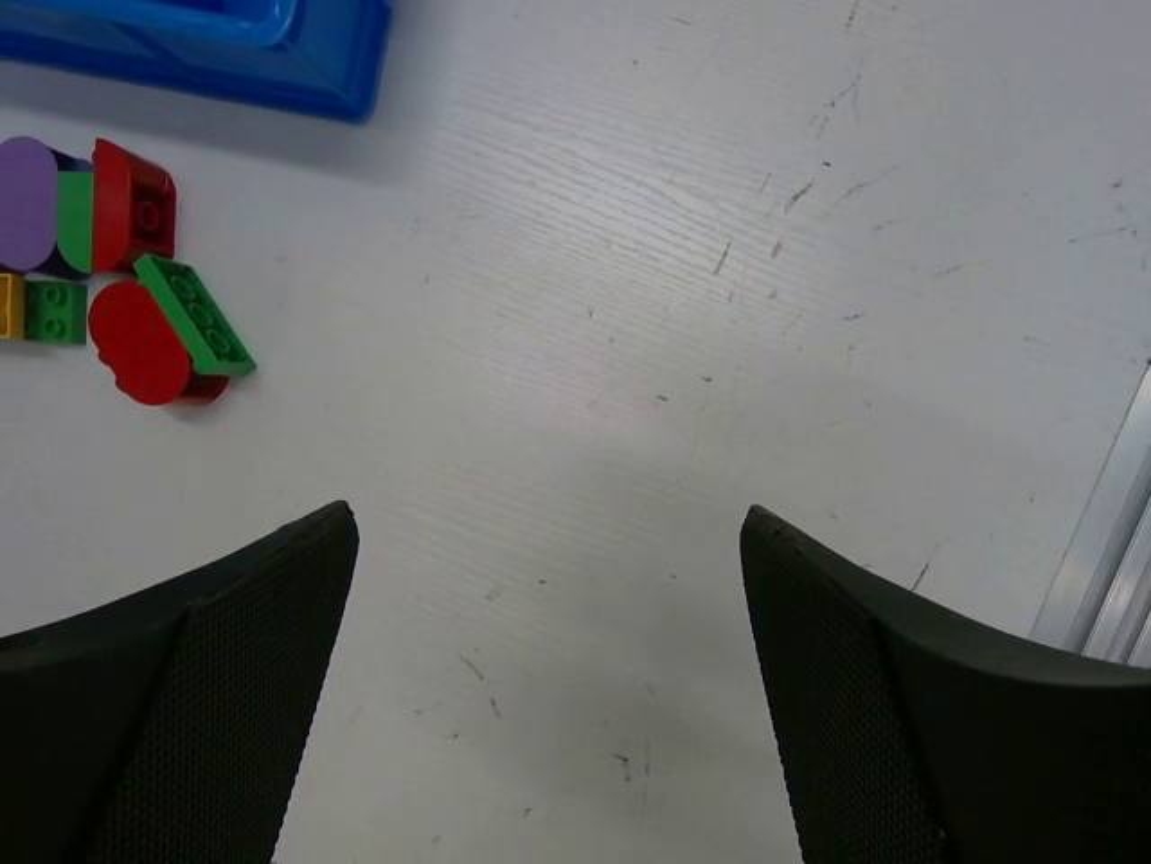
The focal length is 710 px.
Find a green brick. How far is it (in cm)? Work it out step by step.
Pixel: (78, 184)
Opposite edges: (75, 171), (75, 269)
Size in pixels = 269 − 171 = 98 px
Physical size ≈ 4.6 cm
Distance from the camera = focal length × physical size ÷ size in pixels = 710 × 4.6 ÷ 98 = 33.3 cm
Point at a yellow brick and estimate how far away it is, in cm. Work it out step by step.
Pixel: (9, 283)
Opposite edges: (12, 274), (12, 337)
Size in pixels = 337 − 274 = 63 px
Physical size ≈ 3.1 cm
Distance from the camera = focal length × physical size ÷ size in pixels = 710 × 3.1 ÷ 63 = 34.9 cm
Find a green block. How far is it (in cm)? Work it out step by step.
Pixel: (218, 351)
Opposite edges: (154, 255), (230, 375)
Size in pixels = √((230 − 154)² + (375 − 255)²) = 142 px
Physical size ≈ 6.7 cm
Distance from the camera = focal length × physical size ÷ size in pixels = 710 × 6.7 ÷ 142 = 33.5 cm
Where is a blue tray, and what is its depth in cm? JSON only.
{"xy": [294, 54], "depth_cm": 27.5}
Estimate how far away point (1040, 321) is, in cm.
30.6
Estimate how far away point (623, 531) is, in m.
0.335
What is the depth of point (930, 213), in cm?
31.0
